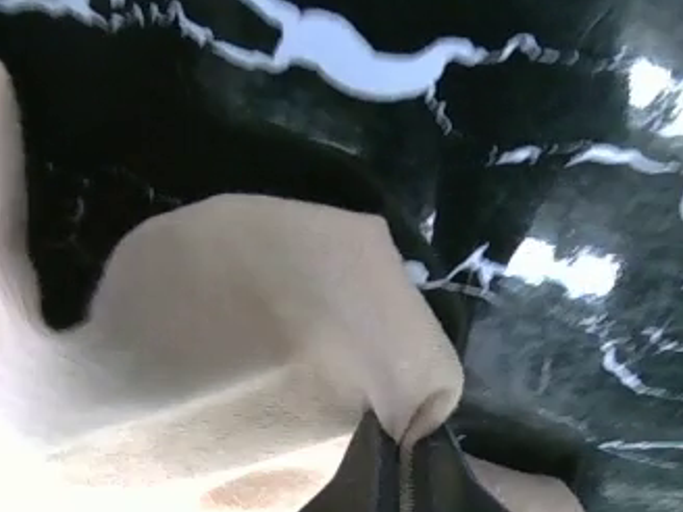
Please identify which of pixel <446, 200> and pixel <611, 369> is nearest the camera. Pixel <446, 200>
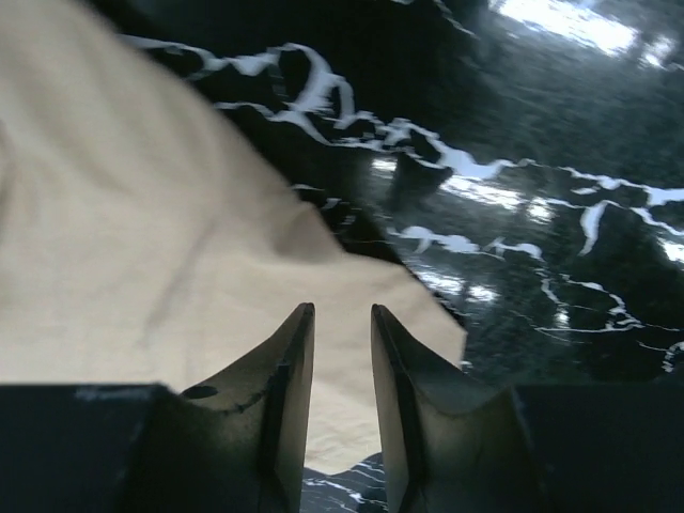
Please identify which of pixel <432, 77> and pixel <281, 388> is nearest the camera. Pixel <281, 388>
